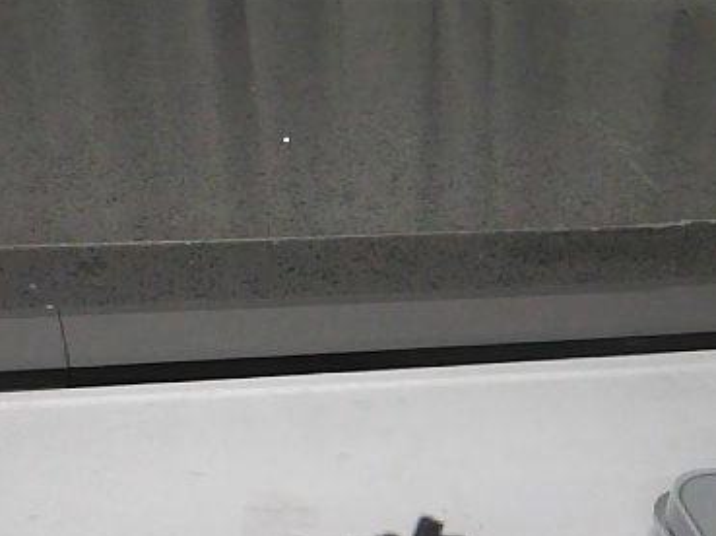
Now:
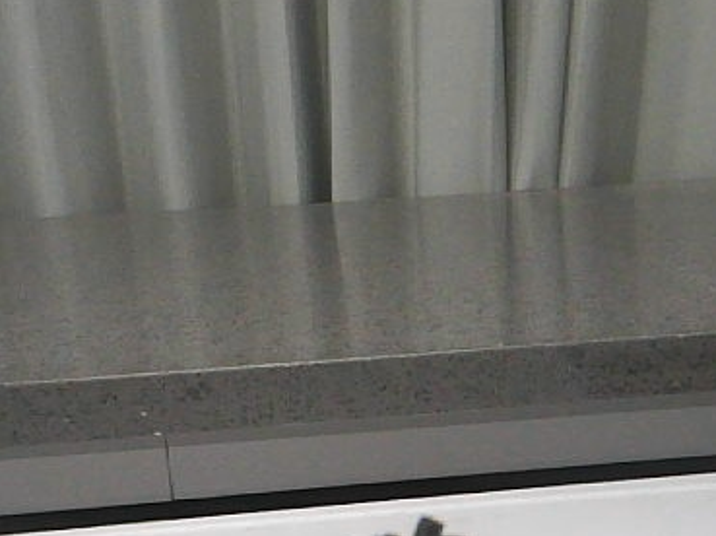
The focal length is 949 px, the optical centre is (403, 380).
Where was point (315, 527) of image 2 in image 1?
[218, 404]
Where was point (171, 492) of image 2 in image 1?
[63, 360]
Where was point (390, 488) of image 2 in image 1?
[294, 362]
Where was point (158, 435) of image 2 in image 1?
[49, 308]
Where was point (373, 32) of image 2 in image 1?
out of view
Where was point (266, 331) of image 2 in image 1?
[166, 190]
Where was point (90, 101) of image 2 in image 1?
out of view
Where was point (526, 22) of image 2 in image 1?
out of view
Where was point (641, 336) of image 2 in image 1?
[555, 228]
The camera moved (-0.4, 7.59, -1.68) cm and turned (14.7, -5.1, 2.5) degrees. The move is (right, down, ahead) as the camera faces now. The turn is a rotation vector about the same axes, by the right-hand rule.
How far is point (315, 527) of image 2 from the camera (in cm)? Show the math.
In image 1: (218, 404)
Lens distortion: small
Corrected for the turn = (218, 404) rotated by (-14.7, 5.1, -2.5) degrees = (306, 659)
Shift in y = 659 − 527 = 132 px
Pixels from centre = 659 − 380 = 279 px
Depth = (focal length × move down − pixels from centre × move ahead) ÷ shift = (949 × 7.59 − 279 × (-1.68)) ÷ 132 = (7202.91 − (-468.72)) ÷ 132 = 7671.63 ÷ 132 = 58.1 cm
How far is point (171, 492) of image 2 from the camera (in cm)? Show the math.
In image 1: (63, 360)
Lens distortion: small
Corrected for the turn = (63, 360) rotated by (-14.7, 5.1, -2.5) degrees = (152, 618)
Shift in y = 618 − 492 = 126 px
Pixels from centre = 618 − 380 = 238 px
Depth = (focal length × move down − pixels from centre × move ahead) ÷ shift = (949 × 7.59 − 238 × (-1.68)) ÷ 126 = (7202.91 − (-399.84)) ÷ 126 = 7602.75 ÷ 126 = 60.3 cm
